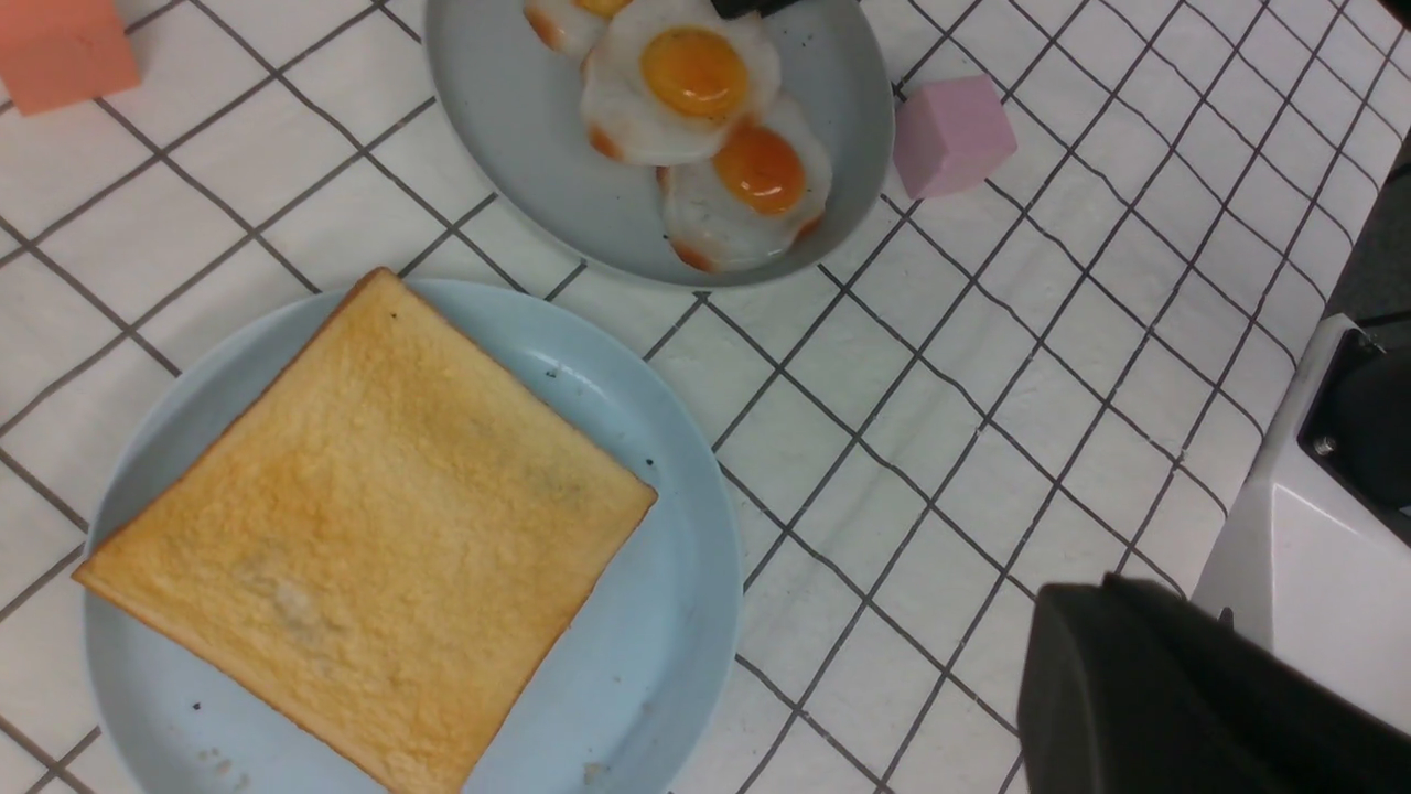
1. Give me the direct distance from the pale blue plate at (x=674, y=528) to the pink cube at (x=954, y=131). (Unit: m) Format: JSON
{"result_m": 0.203}
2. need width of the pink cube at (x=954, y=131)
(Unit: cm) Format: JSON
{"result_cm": 4.8}
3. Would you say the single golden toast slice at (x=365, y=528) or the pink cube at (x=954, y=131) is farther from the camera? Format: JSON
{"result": "pink cube"}
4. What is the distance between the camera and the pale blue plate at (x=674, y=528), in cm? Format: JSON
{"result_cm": 34.3}
